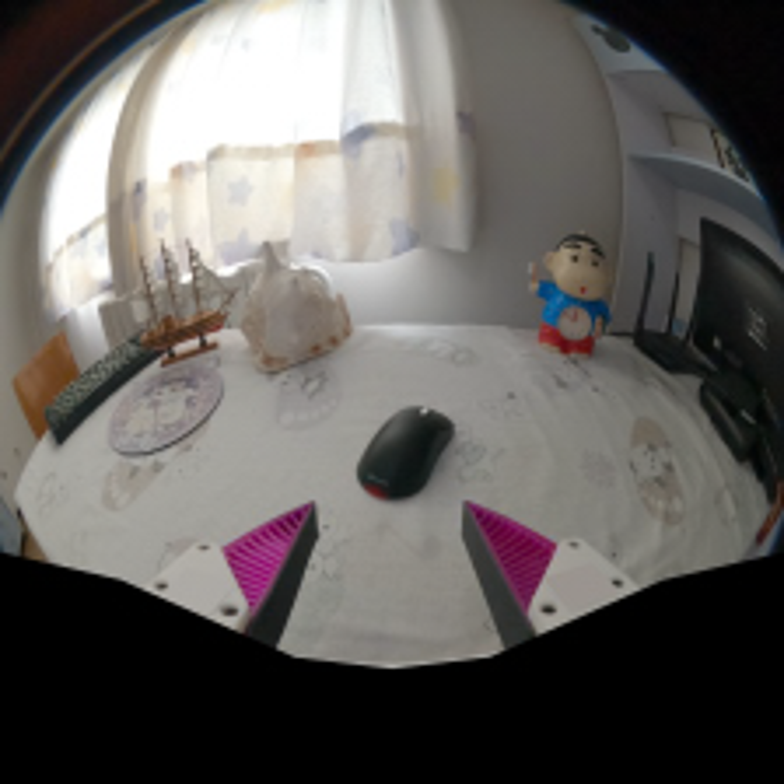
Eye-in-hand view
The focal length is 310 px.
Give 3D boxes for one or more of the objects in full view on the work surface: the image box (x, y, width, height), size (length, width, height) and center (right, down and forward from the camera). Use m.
- black computer mouse: [357, 406, 98, 94]; [0.105, 0.060, 0.030]; [0.015, 0.058, 0.296] m

